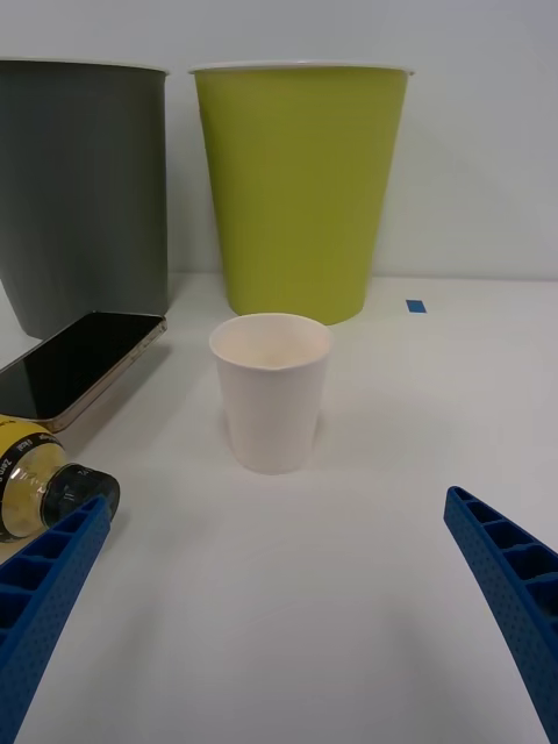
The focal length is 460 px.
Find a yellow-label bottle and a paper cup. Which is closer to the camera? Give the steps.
Yellow-label bottle: at (35, 479), depth ~ 21.7 cm
Paper cup: at (272, 380), depth ~ 23.9 cm
Depths: 21.7 < 23.9
Closer to the camera: yellow-label bottle
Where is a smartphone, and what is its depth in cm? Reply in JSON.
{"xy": [57, 380], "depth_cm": 30.9}
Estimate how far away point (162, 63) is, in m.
0.51
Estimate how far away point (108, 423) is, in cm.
33.0
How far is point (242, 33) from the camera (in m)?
0.49
